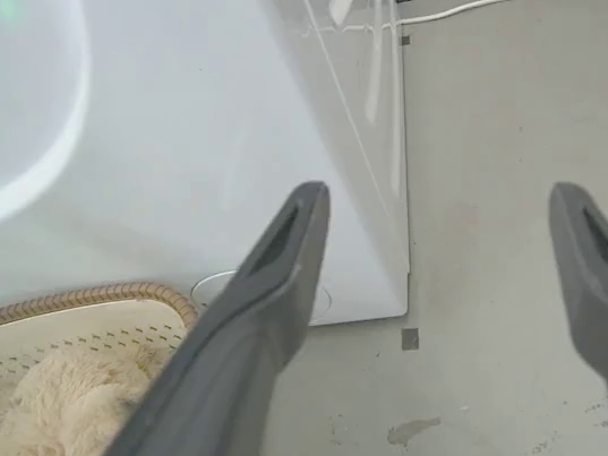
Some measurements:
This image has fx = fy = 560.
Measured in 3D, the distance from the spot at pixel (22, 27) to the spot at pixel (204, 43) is 100 mm.
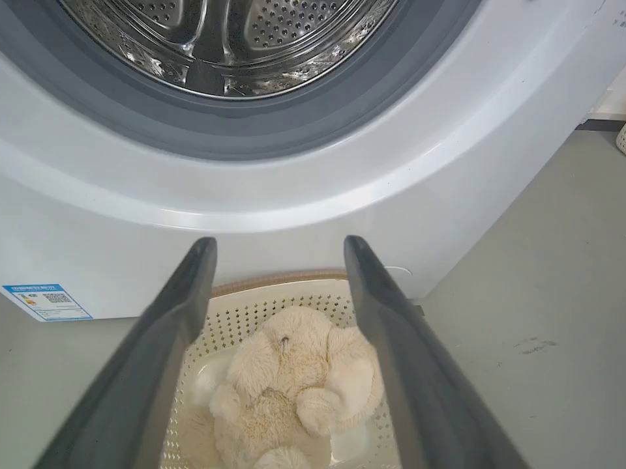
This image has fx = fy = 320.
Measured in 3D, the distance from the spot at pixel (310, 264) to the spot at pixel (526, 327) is 440 mm.
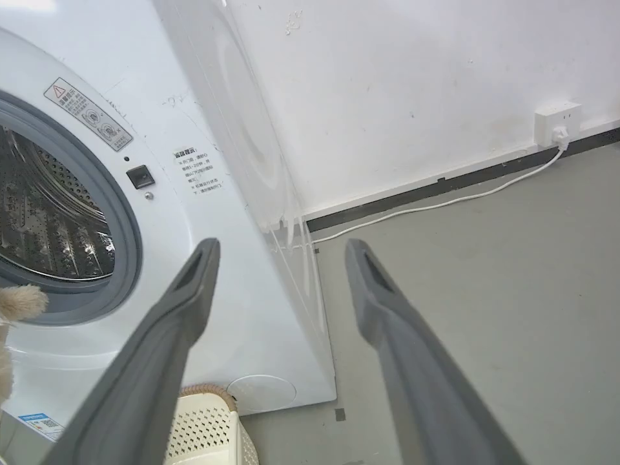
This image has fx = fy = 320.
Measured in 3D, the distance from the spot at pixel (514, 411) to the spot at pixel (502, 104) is 691 mm.
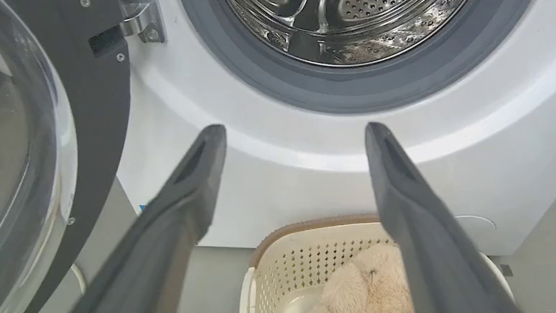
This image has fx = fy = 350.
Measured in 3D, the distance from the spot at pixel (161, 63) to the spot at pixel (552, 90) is 420 mm.
